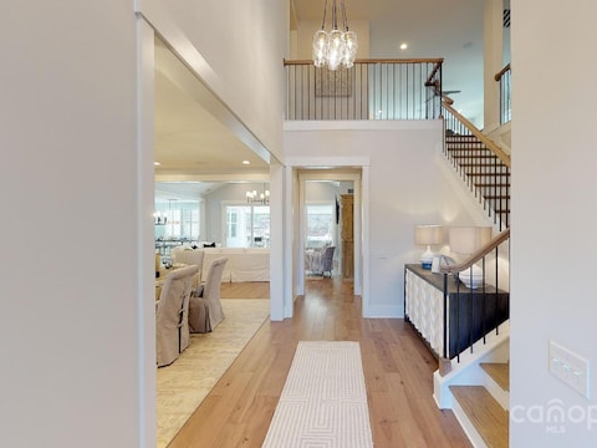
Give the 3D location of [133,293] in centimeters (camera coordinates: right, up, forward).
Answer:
(-68, -29, 145)

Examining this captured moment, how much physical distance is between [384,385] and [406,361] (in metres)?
0.59

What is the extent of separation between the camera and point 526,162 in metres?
1.23

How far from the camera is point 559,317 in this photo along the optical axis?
1.03m

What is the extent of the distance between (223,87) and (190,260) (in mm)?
4702

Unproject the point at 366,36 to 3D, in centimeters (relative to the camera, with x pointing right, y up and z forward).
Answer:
(148, 400, 683)

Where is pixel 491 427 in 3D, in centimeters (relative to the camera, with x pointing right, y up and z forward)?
(128, -135, 203)

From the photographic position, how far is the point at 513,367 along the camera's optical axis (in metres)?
1.33

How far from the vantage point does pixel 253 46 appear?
346 cm

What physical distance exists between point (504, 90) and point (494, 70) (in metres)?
0.70

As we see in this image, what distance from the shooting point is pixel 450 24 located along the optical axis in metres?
6.79

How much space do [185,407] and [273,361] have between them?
1.05 m

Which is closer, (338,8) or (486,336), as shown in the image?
(486,336)

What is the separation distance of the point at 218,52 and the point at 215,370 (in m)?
2.94

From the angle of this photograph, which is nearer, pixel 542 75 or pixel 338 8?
pixel 542 75

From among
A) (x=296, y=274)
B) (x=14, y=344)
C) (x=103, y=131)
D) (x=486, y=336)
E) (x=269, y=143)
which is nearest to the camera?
(x=14, y=344)

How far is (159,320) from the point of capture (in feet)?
11.8

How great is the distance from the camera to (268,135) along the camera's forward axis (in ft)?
13.6

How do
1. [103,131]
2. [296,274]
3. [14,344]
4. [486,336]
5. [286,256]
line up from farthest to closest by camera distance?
[296,274] > [286,256] > [486,336] > [103,131] > [14,344]

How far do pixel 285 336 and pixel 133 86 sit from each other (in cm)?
362

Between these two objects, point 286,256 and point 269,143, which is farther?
point 286,256

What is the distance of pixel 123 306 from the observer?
138 cm

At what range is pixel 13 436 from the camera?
0.96m
